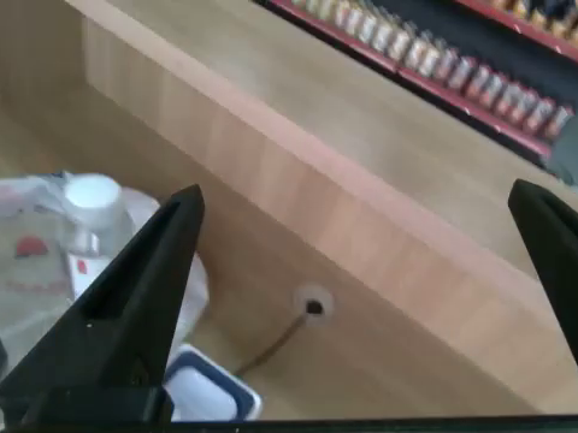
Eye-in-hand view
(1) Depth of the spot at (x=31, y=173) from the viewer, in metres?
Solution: 0.54 m
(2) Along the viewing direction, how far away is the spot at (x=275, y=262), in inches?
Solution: 22 in
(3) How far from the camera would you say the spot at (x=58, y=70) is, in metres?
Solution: 0.72 m
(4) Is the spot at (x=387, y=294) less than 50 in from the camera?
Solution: yes
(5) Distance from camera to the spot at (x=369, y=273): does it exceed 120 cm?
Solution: no
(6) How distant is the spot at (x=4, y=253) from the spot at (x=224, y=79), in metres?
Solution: 0.32 m
